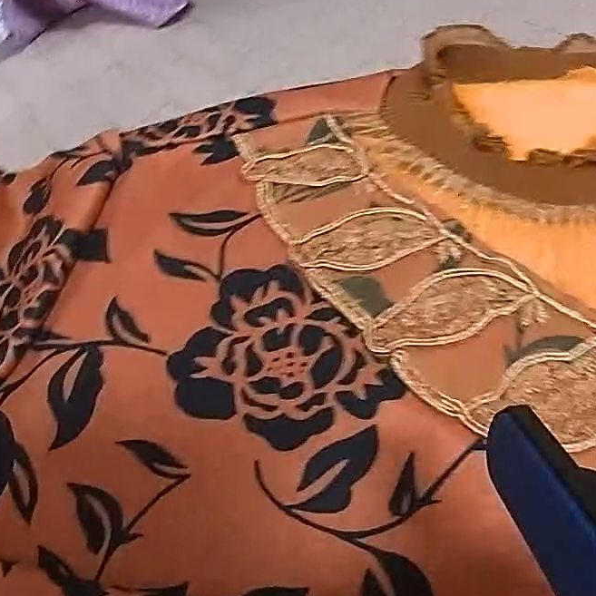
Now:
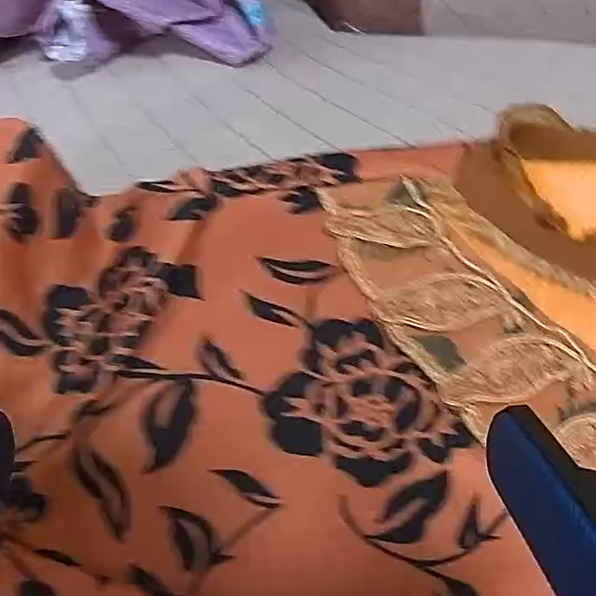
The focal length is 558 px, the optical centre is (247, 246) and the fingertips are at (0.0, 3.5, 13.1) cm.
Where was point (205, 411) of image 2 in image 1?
[111, 379]
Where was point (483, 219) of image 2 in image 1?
[411, 148]
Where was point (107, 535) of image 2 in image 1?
[15, 517]
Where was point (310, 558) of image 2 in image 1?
[222, 533]
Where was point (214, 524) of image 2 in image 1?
[121, 500]
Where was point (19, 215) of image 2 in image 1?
out of view
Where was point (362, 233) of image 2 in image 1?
[279, 176]
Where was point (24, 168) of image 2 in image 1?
out of view
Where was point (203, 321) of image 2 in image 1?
[110, 284]
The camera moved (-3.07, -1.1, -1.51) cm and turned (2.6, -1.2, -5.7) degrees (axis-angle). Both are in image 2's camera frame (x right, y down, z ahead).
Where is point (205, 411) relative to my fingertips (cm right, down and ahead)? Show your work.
Match in image 1: (111, 379)
Lens distortion: small
Corrected for the turn = (111, 379) rotated by (-2.6, 1.2, 5.7) degrees = (108, 392)
Disparity in x = 108 - 205 = -97 px
Pixels from centre = 108 - 247 = -139 px
Depth = (focal length · move right - pixels from centre · move ahead) / disparity = (558 · (-3.07) - (-139) · (-1.51)) / (-97) = (-1713.06 - 209.89) / (-97) = -1922.95 / (-97) = 19.8 cm
Right of the camera ≈ -1.5 cm
Down from the camera ≈ 6.1 cm
From the fingertips = (right, down, depth) - fingertips = (-1.5, 6.1, 19.8) - (0.0, 3.5, 13.1) = (-1.5, 2.6, 6.7) cm
Between the fingers? no
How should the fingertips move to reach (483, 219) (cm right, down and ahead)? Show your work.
Match in image 1: (411, 148)
Lens distortion: too large to triangulate
Depth by eye ≈ 23.7 cm
Right of the camera ≈ 10.7 cm
Down from the camera ≈ -1.3 cm
From the fingertips = (right, down, depth) - fingertips = (10.7, -1.3, 23.7) - (0.0, 3.5, 13.1) = (10.7, -4.8, 10.6) cm
Between the fingers? no
